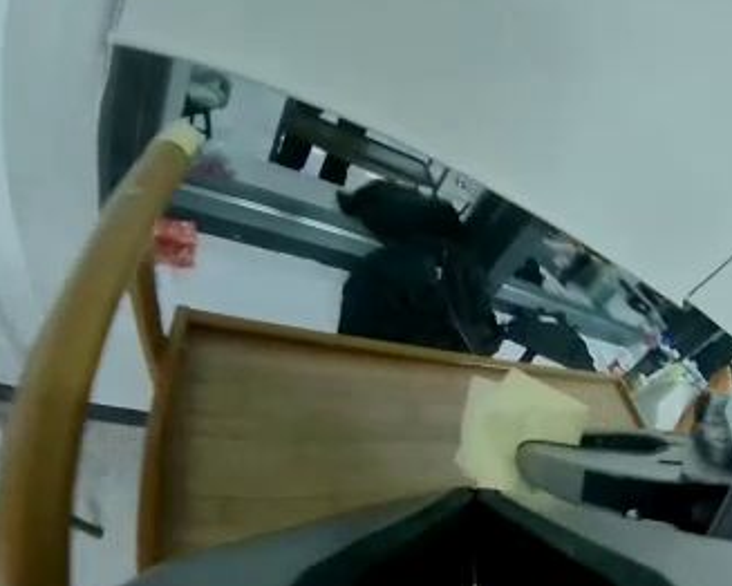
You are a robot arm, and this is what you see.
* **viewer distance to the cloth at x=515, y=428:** 19.2 centimeters
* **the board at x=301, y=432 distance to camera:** 26.1 centimeters
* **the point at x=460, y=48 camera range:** 46.1 centimeters
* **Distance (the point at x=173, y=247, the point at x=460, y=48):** 63.8 centimeters
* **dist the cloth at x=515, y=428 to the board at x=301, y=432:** 16.5 centimeters
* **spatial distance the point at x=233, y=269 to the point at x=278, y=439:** 54.8 centimeters
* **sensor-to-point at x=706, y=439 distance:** 10.6 centimeters
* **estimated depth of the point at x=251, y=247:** 79.6 centimeters
